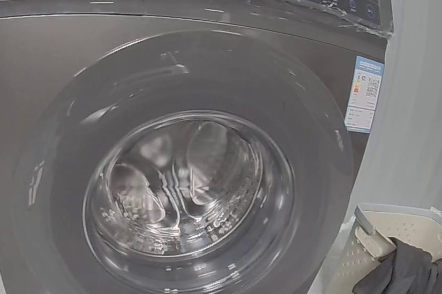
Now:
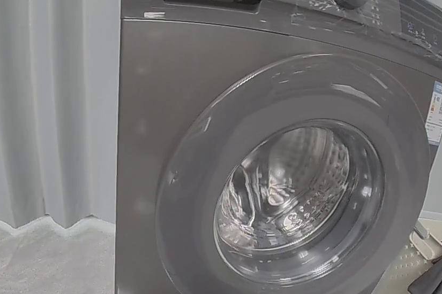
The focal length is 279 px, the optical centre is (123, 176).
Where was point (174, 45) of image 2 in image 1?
[11, 42]
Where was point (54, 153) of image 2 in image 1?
out of view
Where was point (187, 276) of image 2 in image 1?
[66, 289]
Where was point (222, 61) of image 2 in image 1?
[64, 53]
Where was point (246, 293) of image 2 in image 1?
out of view
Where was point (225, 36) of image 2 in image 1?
[64, 25]
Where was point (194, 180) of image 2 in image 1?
[46, 187]
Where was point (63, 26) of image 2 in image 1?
out of view
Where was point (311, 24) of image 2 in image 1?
out of view
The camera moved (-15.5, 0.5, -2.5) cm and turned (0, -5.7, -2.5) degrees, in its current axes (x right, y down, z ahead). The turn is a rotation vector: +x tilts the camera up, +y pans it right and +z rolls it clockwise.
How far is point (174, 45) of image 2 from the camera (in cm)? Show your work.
In image 1: (11, 42)
Lens distortion: too large to triangulate
Depth: about 32.2 cm
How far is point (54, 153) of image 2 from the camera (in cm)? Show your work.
In image 1: out of view, so can't triangulate
Depth: about 99.3 cm
